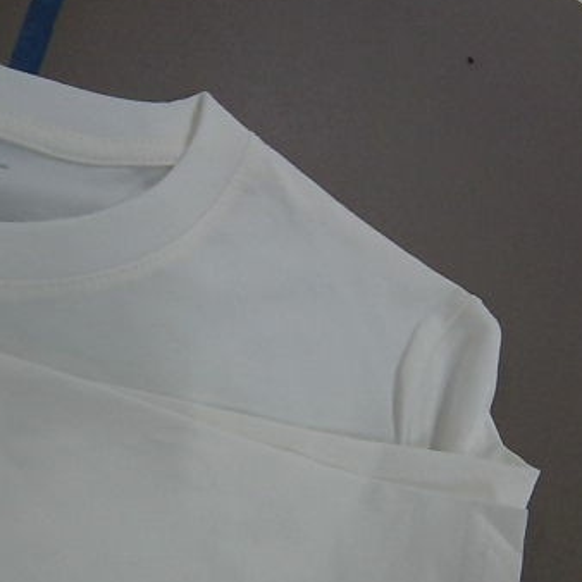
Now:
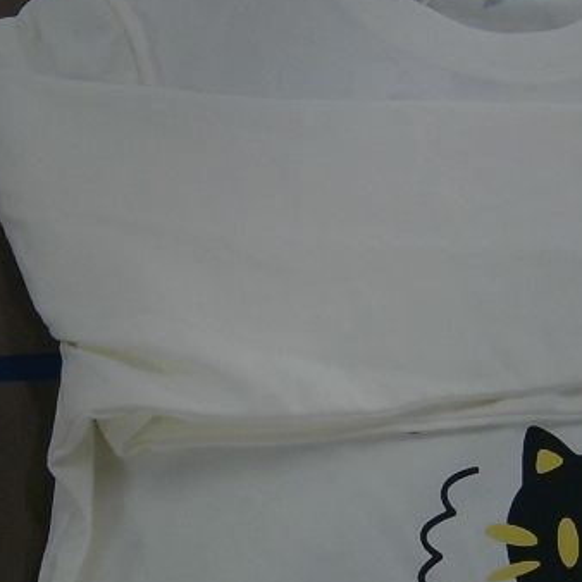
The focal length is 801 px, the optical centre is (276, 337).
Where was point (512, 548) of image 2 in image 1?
out of view
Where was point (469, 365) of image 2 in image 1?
out of view
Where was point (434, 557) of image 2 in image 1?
out of view
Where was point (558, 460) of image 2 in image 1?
out of view
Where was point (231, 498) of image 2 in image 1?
out of view
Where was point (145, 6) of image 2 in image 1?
out of view
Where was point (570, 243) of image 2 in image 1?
out of view
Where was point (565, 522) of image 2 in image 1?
out of view
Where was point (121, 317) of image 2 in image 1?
out of view
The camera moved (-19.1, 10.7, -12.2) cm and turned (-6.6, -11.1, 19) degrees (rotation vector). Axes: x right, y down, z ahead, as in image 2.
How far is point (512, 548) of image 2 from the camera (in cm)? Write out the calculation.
Match in image 1: out of view, so can't triangulate
Depth by eye: about 31.4 cm
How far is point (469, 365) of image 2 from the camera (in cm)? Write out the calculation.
Match in image 1: out of view, so can't triangulate
Depth by eye: about 33.1 cm
